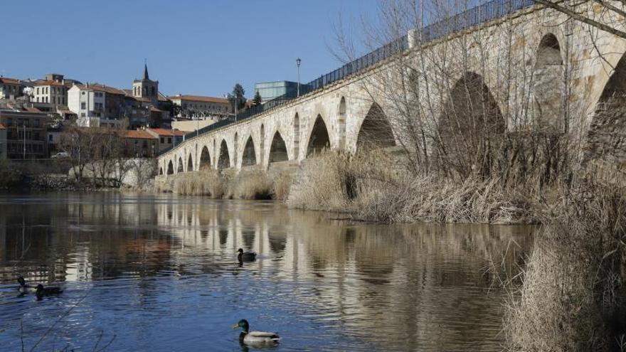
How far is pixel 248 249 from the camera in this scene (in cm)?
1627

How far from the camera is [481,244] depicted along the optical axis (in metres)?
16.0

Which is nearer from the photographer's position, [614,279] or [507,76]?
[614,279]

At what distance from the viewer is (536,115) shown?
2139 centimetres

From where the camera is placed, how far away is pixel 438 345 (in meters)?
7.61

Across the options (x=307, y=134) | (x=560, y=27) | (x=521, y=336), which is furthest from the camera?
(x=307, y=134)

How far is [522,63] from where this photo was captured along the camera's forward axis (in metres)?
21.6

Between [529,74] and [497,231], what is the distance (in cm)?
502

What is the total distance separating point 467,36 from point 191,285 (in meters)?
15.3

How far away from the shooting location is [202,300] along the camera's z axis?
999cm

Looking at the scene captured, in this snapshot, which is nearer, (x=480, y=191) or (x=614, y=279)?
(x=614, y=279)

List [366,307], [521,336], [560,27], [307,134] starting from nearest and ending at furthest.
[521,336], [366,307], [560,27], [307,134]

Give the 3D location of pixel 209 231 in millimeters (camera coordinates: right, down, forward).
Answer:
(-2657, 1424, 21297)

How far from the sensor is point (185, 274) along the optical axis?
40.6 ft

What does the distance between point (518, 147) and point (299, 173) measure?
13.2 metres

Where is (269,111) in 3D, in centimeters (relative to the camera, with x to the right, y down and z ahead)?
(-300, -445, 5697)

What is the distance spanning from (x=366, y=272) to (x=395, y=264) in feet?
3.36

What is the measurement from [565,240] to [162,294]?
5.15 metres

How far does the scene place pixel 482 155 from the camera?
2198 cm

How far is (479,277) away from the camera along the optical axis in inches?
459

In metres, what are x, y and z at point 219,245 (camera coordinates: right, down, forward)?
(-1.93, 1.44, 17.16)

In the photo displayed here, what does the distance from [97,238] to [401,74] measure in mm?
10889

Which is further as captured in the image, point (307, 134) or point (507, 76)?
point (307, 134)
